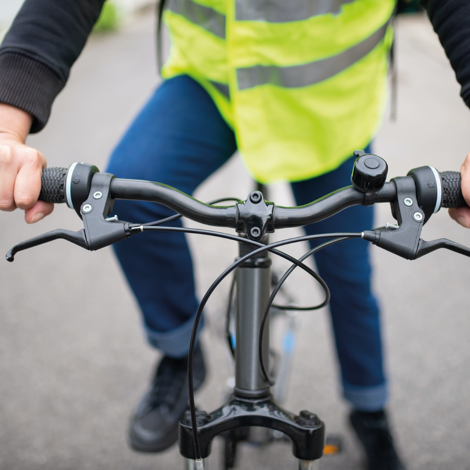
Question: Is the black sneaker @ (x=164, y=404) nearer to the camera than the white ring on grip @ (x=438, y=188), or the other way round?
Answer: The white ring on grip

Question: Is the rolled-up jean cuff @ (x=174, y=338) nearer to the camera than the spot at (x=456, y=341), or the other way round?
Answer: The rolled-up jean cuff @ (x=174, y=338)

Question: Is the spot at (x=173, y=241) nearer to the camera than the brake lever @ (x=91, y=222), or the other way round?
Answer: The brake lever @ (x=91, y=222)

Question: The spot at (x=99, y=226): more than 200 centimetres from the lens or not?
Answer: No

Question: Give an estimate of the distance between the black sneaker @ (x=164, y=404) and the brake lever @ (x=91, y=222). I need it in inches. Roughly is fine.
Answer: About 24 inches

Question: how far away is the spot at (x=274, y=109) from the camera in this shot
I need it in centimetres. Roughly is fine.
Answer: About 112 centimetres

